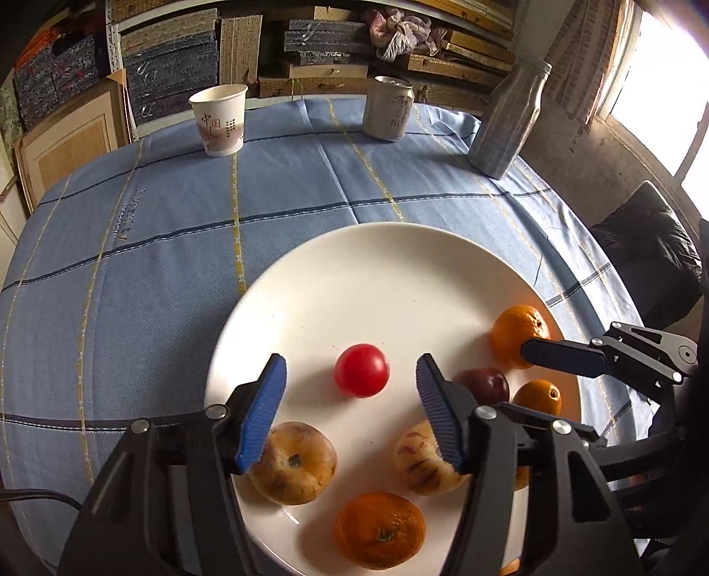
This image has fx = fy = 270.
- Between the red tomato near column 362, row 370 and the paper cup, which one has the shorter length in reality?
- The red tomato
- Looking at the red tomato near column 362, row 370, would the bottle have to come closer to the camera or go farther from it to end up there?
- Closer
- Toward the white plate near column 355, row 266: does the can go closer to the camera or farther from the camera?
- Closer
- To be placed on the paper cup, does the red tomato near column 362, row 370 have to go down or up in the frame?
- Up
